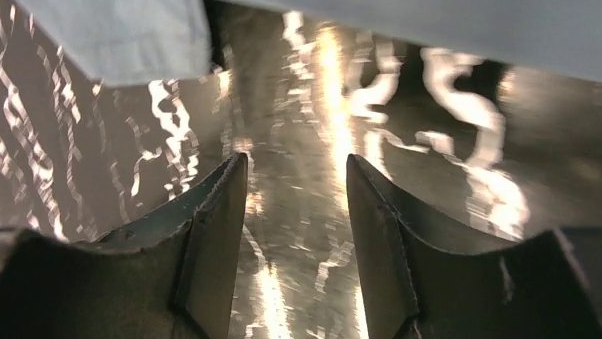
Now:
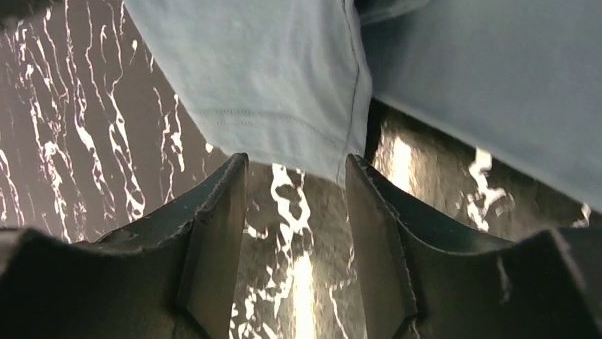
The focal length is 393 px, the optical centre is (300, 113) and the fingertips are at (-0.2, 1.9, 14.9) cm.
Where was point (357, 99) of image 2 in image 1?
out of view
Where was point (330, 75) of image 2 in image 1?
out of view
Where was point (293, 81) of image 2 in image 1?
out of view
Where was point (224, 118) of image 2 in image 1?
[100, 51]
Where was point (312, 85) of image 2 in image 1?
out of view
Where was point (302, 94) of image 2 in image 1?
[155, 9]
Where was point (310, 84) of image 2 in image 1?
out of view
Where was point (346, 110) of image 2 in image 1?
[184, 4]
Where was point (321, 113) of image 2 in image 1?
[171, 17]
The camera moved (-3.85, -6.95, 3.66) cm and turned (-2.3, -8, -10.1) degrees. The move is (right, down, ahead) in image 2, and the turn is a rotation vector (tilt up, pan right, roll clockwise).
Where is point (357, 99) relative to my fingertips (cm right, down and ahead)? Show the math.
In image 1: out of view, so can't triangulate
Estimated depth ~ 16.7 cm
Right of the camera = (x - centre x) * depth / focal length = (357 - 300) * 16.7 / 393 = 2.4 cm
Down from the camera = (y - centre y) * depth / focal length = (99 - 113) * 16.7 / 393 = -0.6 cm
From the fingertips = (right, down, depth) - fingertips = (2.4, -0.6, 16.7) - (-0.2, 1.9, 14.9) = (2.6, -2.5, 1.8) cm
Between the fingers? no
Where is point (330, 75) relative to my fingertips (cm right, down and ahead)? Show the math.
In image 1: out of view, so can't triangulate
Estimated depth ~ 17.1 cm
Right of the camera = (x - centre x) * depth / focal length = (330 - 300) * 17.1 / 393 = 1.3 cm
Down from the camera = (y - centre y) * depth / focal length = (75 - 113) * 17.1 / 393 = -1.7 cm
From the fingertips = (right, down, depth) - fingertips = (1.3, -1.7, 17.1) - (-0.2, 1.9, 14.9) = (1.5, -3.6, 2.2) cm
Between the fingers? no
